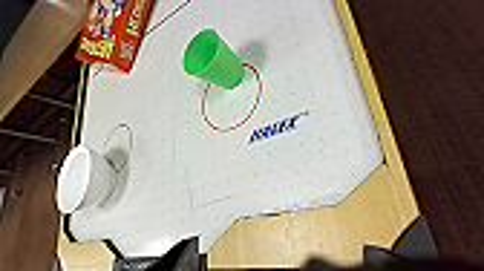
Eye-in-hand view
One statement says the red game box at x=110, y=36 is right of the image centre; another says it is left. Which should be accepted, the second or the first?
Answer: the second
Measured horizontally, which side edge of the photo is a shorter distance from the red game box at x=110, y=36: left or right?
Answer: left
